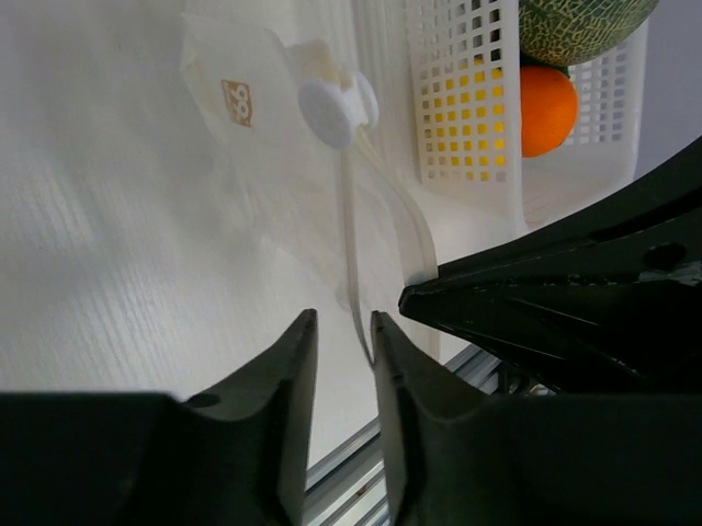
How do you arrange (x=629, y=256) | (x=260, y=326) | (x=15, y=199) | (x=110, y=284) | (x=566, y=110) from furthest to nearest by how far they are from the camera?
1. (x=566, y=110)
2. (x=260, y=326)
3. (x=110, y=284)
4. (x=15, y=199)
5. (x=629, y=256)

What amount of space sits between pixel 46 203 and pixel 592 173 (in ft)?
1.518

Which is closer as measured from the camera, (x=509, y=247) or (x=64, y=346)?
(x=509, y=247)

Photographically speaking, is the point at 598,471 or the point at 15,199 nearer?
the point at 598,471

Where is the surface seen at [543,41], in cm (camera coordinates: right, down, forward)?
(14.9, -17.7, 33.1)

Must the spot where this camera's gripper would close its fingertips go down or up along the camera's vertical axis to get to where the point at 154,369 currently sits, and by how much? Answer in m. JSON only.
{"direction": "down", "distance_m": 0.036}

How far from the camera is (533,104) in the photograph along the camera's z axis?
1.153ft

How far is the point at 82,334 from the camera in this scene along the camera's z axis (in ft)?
0.670

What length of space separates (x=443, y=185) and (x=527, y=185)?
0.113 meters

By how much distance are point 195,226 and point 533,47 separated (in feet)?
0.983

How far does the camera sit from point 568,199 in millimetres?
370

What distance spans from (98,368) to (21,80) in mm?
134

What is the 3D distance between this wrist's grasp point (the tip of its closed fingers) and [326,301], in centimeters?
16.1

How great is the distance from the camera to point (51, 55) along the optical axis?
18.2 cm

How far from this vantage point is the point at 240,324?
0.866ft

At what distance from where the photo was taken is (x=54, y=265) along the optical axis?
0.631 feet

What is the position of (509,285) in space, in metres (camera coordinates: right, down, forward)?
(0.052, 0.006, 0.140)

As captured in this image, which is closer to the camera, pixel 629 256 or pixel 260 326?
pixel 629 256

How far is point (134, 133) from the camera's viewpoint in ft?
0.681

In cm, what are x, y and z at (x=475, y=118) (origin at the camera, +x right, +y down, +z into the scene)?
(8.1, -9.8, 28.1)

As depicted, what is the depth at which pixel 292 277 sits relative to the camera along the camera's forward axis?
28.5cm

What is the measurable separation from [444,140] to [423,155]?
29 millimetres

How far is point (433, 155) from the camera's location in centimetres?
33.4

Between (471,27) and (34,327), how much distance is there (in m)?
0.290

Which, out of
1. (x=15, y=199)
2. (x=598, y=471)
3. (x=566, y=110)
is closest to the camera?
(x=598, y=471)

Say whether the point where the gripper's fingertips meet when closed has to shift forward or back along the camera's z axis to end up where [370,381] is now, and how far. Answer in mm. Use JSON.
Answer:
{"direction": "back", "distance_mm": 64}

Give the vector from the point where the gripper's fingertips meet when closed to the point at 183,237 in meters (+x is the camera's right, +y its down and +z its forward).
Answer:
(-0.090, -0.035, 0.082)
